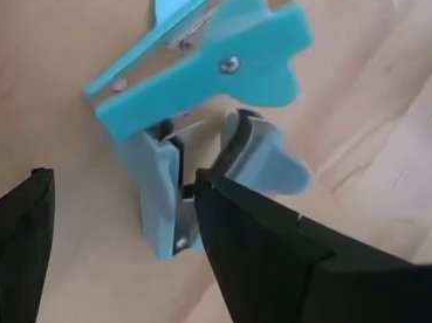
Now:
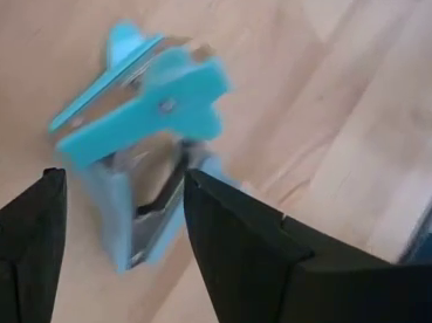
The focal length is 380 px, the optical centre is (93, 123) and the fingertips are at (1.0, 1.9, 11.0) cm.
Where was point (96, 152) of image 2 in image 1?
[140, 121]
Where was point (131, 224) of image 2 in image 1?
[177, 205]
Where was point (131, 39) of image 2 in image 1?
out of view
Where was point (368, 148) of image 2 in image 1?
out of view
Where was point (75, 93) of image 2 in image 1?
[116, 53]
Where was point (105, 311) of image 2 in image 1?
[145, 301]
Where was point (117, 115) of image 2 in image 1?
[167, 77]
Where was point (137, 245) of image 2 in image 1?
[179, 230]
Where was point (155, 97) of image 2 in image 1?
[214, 55]
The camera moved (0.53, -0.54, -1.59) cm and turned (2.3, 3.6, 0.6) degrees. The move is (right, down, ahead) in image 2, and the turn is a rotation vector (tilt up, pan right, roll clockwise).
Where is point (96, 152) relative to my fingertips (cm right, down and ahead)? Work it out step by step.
Match in image 1: (140, 121)
Lens distortion: small
Corrected for the turn = (140, 121) rotated by (-2.3, -3.6, -0.6) degrees = (116, 136)
Shift in x = 116 − 96 = 20 px
Pixels from centre = 116 − 93 = 23 px
Depth = (focal length × move right − pixels from centre × move ahead) ÷ shift = (380 × 0.53 − 23 × (-1.59)) ÷ 20 = (201.4 − (-36.57)) ÷ 20 = 237.97 ÷ 20 = 11.9 cm
Right of the camera = (x − centre x) × depth ÷ focal length = (96 − 93) × 11.9 ÷ 380 = 0.1 cm
Down from the camera = (y − centre y) × depth ÷ focal length = (152 − 123) × 11.9 ÷ 380 = 0.9 cm
Offset = (right, down, depth) − fingertips = (0.1, 0.9, 11.9) − (1.0, 1.9, 11.0) = (-0.9, -1.0, 0.9) cm
Between the fingers? maybe
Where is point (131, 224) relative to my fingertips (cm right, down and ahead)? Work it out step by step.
Match in image 1: (177, 205)
Lens distortion: small
Corrected for the turn = (177, 205) rotated by (-2.3, -3.6, -0.6) degrees = (154, 219)
Shift in x = 154 − 131 = 23 px
Pixels from centre = 154 − 93 = 61 px
Depth = (focal length × move right − pixels from centre × move ahead) ÷ shift = (380 × 0.53 − 61 × (-1.59)) ÷ 23 = (201.4 − (-96.99)) ÷ 23 = 298.39 ÷ 23 = 13.0 cm
Right of the camera = (x − centre x) × depth ÷ focal length = (131 − 93) × 13.0 ÷ 380 = 1.3 cm
Down from the camera = (y − centre y) × depth ÷ focal length = (224 − 123) × 13.0 ÷ 380 = 3.5 cm
Offset = (right, down, depth) − fingertips = (1.3, 3.5, 13.0) − (1.0, 1.9, 11.0) = (0.3, 1.6, 2.0) cm
Between the fingers? no
